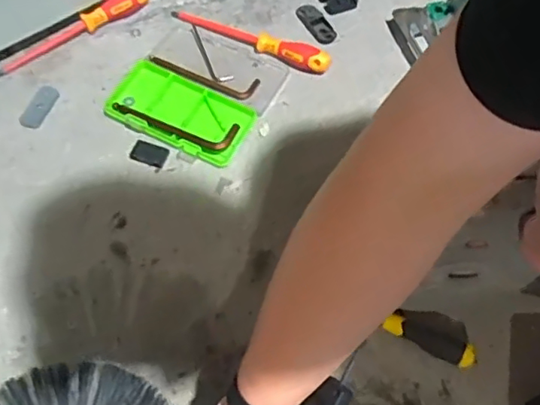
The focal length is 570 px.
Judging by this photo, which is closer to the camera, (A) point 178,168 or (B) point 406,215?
(B) point 406,215

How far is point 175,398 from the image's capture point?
603 mm

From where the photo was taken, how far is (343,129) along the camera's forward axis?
2.638ft

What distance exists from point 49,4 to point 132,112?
0.269m

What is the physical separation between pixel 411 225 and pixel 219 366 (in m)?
0.341

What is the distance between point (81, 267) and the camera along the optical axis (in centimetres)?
67.5

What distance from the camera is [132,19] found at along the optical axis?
891mm

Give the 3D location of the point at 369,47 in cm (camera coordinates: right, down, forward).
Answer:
(15.3, -23.4, 89.6)

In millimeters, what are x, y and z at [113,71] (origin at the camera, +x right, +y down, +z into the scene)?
(-222, -185, 839)

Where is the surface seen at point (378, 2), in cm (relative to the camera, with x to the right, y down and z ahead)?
(17.3, -31.5, 93.9)

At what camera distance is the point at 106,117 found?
0.795 meters

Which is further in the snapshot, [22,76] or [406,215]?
[22,76]

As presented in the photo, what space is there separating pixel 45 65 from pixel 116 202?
0.831ft

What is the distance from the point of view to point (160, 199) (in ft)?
2.426

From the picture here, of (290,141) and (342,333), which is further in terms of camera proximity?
(290,141)

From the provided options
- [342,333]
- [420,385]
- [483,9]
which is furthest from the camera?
[420,385]

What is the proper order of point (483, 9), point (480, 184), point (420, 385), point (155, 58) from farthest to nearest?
point (155, 58), point (420, 385), point (480, 184), point (483, 9)

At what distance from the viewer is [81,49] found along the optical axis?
0.855 metres

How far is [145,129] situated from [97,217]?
0.460 ft

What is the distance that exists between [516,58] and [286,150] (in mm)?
488

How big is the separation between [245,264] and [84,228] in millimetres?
199

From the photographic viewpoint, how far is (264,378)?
0.423 m

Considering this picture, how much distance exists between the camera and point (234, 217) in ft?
2.384
